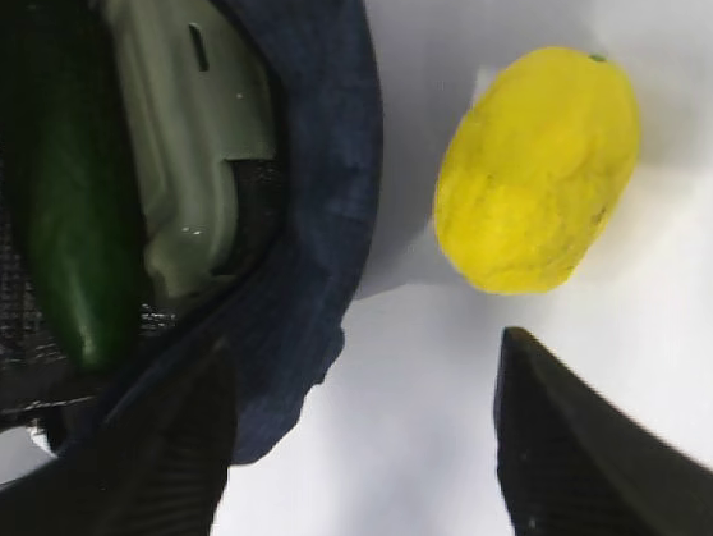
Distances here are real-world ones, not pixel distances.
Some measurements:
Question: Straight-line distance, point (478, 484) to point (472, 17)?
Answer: about 16.9 cm

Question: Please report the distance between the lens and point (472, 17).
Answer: about 21.7 cm

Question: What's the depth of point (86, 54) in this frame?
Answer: about 24.6 cm

